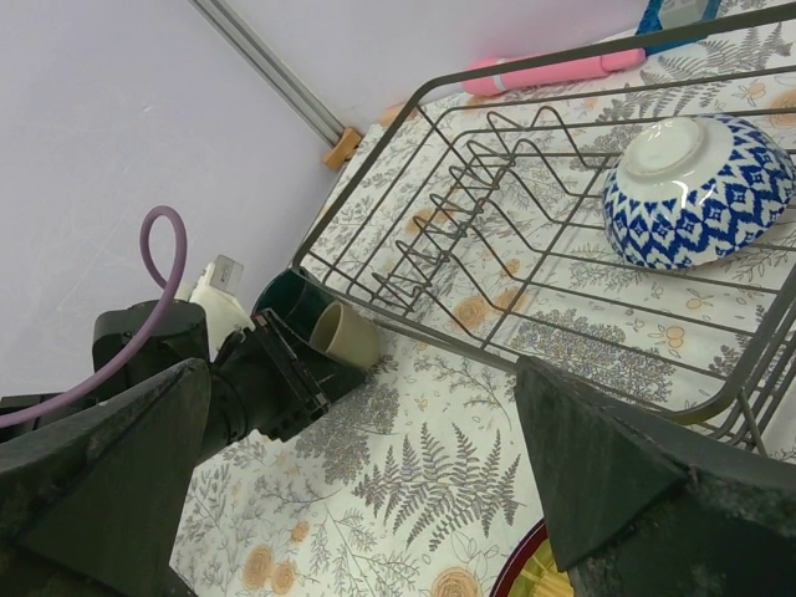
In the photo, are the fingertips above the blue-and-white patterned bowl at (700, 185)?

No.

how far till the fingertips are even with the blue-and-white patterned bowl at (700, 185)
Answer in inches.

Approx. 7.1 inches.

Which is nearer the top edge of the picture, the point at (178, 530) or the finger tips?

The finger tips.

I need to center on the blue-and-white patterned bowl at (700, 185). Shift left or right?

Right.

